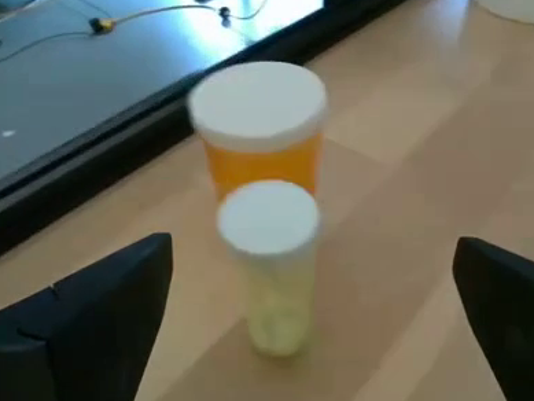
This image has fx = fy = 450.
[request] Say whether the arm needs to shift left or right to align with the small green bottle seen at x=271, y=267.
[reply] To reach the small green bottle seen at x=271, y=267, the hand has to go left.
[request] To aim at the larger orange bottle seen at x=260, y=129, where should the TCP go, across and up or down? Roughly is fine.
[reply] Aligning the claw with the larger orange bottle seen at x=260, y=129 in the gripper frame takes 1 cm to the left and 2 cm up.
